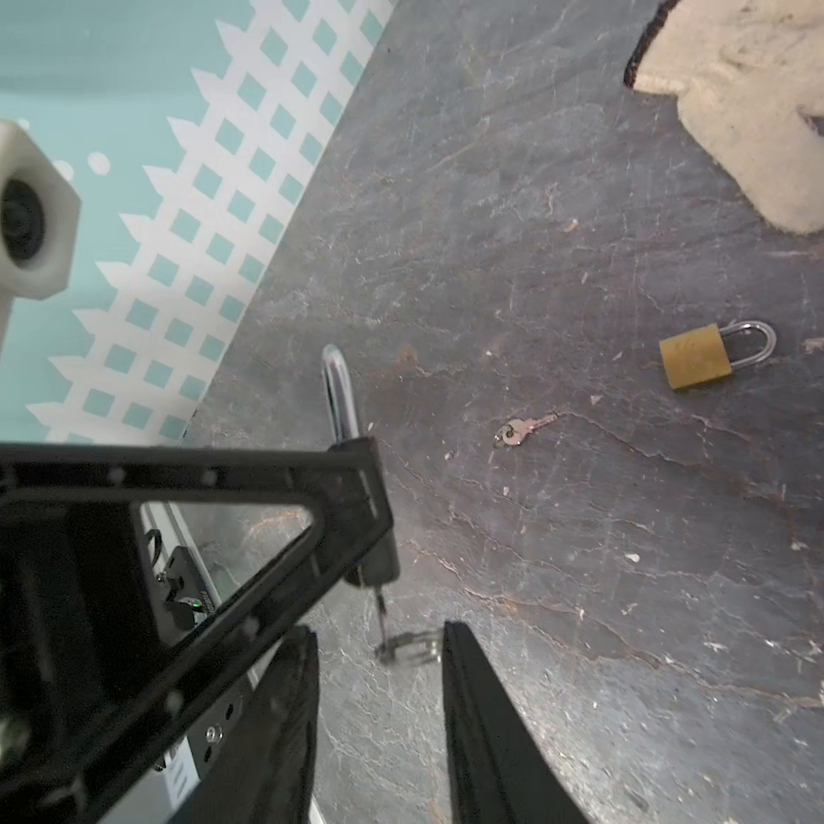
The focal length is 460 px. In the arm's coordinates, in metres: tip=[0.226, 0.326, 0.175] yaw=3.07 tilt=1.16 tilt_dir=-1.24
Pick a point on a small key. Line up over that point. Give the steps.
Small key: at (512, 433)
Where the gripper would land: (628, 671)
Error right in the picture: about -0.032 m
Error up in the picture: about 0.116 m
Picture right, in the arm's axes = (cos(yaw), sin(yaw)) = (cos(3.07), sin(3.07)) = (-0.997, 0.072)
Picture up, in the arm's axes = (-sin(yaw), cos(yaw)) = (-0.072, -0.997)
Move = error right * picture right + error up * picture up = -0.032 * (-0.997, 0.072) + 0.116 * (-0.072, -0.997) = (0.024, -0.118) m
Target = tip + move = (0.226, 0.326) + (0.024, -0.118) = (0.250, 0.208) m
Distance to move = sqrt(0.024^2 + (-0.118)^2) = 0.120 m
Lined up to begin with (within 0.02 m)? 0.120 >= 0.02, so no
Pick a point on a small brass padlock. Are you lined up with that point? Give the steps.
Small brass padlock: at (695, 358)
Where the gripper would land: (628, 671)
Error right in the picture: about 0.065 m
Error up in the picture: about 0.115 m
Picture right, in the arm's axes = (cos(yaw), sin(yaw)) = (cos(3.07), sin(3.07)) = (-0.997, 0.072)
Picture up, in the arm's axes = (-sin(yaw), cos(yaw)) = (-0.072, -0.997)
Move = error right * picture right + error up * picture up = 0.065 * (-0.997, 0.072) + 0.115 * (-0.072, -0.997) = (-0.073, -0.110) m
Target = tip + move = (0.226, 0.326) + (-0.073, -0.110) = (0.153, 0.216) m
Distance to move = sqrt((-0.073)^2 + (-0.110)^2) = 0.132 m
Lined up (within 0.02 m)? 0.132 >= 0.02, so no
